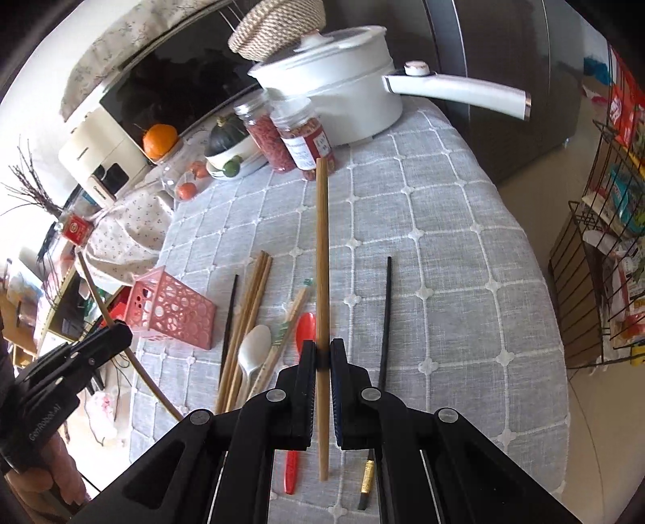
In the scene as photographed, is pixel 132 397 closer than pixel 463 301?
No

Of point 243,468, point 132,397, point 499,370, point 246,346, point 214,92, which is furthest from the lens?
point 214,92

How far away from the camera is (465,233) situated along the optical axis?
230mm

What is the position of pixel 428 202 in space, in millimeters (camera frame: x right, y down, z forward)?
(123, -96, 264)

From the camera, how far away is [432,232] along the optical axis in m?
0.246

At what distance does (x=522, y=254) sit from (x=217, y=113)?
0.656 metres

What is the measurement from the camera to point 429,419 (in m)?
0.066

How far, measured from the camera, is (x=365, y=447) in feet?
0.213

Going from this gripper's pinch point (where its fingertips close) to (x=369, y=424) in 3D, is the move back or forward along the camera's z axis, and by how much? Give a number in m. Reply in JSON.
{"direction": "back", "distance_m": 0.062}

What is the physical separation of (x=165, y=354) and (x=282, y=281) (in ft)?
0.724

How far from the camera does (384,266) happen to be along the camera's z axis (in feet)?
0.823

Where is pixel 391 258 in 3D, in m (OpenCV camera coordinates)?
(0.070, -0.026, 0.252)

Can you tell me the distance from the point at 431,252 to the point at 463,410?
15.6 cm

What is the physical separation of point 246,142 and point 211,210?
5.67 inches

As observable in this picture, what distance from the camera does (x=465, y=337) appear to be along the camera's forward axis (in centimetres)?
18.9

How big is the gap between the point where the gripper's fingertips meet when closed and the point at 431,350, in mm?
116

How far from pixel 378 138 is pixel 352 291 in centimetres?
26.8

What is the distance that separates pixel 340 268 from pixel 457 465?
0.234m

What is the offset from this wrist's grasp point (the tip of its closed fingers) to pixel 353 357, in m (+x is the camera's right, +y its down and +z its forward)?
(0.026, 0.032, 0.091)

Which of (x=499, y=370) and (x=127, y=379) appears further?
(x=127, y=379)

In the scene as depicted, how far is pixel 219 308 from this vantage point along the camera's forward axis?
308mm

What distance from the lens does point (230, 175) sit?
35.9cm

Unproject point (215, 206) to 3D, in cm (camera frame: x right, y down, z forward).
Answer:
(-20.6, -14.4, 42.0)

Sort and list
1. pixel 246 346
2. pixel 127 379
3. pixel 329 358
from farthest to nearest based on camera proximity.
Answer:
pixel 127 379
pixel 246 346
pixel 329 358

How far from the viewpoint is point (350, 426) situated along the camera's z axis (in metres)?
0.067

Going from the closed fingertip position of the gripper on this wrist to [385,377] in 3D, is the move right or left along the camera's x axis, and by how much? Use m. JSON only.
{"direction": "right", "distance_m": 0.052}

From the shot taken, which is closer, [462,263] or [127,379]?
[462,263]
